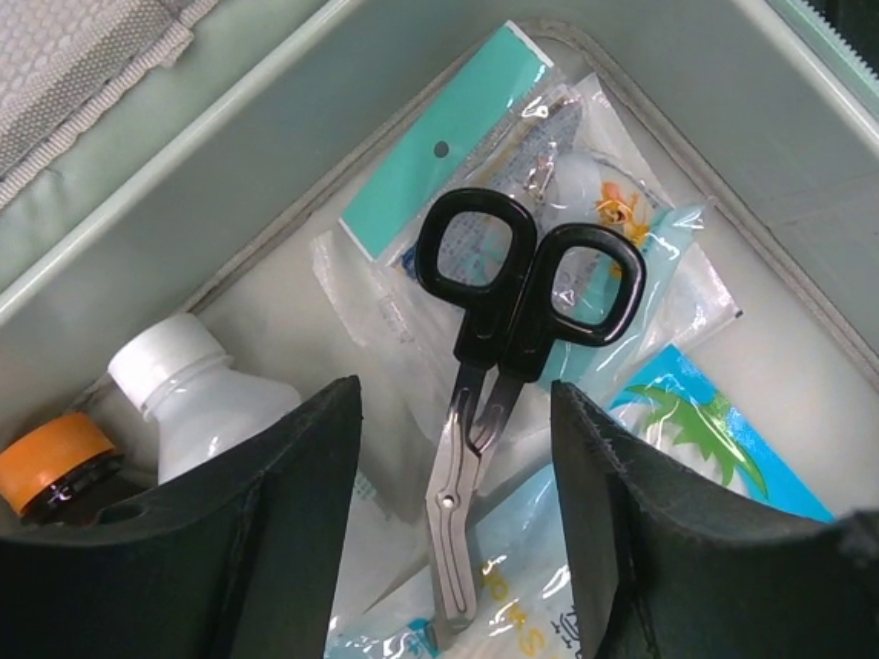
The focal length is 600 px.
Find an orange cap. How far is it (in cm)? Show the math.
Position in the image: (69, 440)
Opposite edges: (31, 433), (61, 477)
Apparent span = sqrt((61 - 31)^2 + (477 - 433)^2) = 53 px
Physical span ≈ 1.5 cm
Depth = focal length * physical span / apparent span = 600 * 1.5 / 53 = 17.0 cm
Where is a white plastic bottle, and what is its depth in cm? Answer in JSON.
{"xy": [175, 374], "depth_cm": 16.8}
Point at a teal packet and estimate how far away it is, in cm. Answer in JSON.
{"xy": [669, 402], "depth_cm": 18.8}
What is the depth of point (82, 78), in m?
0.115
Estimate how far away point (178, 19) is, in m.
0.119
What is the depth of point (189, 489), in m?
0.082
